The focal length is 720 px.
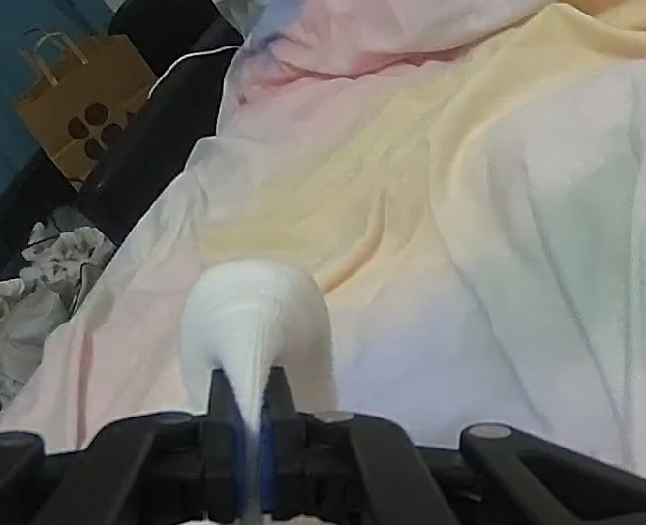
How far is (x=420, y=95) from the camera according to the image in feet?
1.644

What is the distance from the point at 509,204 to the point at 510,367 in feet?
0.281

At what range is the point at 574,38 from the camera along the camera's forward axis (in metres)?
0.402

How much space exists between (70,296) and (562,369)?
94.8 cm

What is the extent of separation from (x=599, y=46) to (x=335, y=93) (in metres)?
0.275

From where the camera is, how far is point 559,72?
394 millimetres

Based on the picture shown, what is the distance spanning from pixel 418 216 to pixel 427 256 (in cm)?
3.2

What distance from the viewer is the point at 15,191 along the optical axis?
151.8 cm

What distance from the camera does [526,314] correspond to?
1.031ft

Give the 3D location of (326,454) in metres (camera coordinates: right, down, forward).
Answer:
(0.001, 0.027, 0.098)

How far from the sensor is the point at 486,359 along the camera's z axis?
31.9 centimetres

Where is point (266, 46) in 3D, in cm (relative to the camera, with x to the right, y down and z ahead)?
(-5.9, -23.4, 75.8)

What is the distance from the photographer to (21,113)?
1.370 m

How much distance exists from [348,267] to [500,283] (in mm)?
104

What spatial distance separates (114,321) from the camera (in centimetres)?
54.6

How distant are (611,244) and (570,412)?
7.1cm

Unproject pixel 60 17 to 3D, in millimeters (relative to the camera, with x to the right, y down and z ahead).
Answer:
(-655, -616, 1665)

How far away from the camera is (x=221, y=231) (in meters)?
0.539
